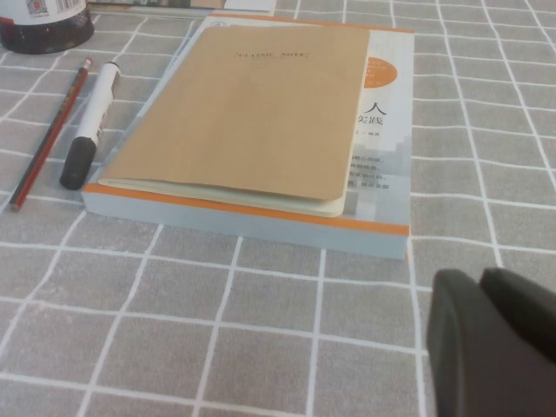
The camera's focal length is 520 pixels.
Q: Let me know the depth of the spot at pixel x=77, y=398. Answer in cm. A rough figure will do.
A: 23 cm.
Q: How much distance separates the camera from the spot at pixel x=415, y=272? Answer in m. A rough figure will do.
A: 0.28 m.
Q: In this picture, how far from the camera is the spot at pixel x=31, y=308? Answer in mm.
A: 262 mm.
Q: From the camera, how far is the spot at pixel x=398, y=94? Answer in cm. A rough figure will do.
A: 38 cm.
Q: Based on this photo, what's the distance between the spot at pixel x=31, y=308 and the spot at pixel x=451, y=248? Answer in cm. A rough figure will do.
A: 22 cm.
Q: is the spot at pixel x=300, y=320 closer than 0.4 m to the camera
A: Yes.
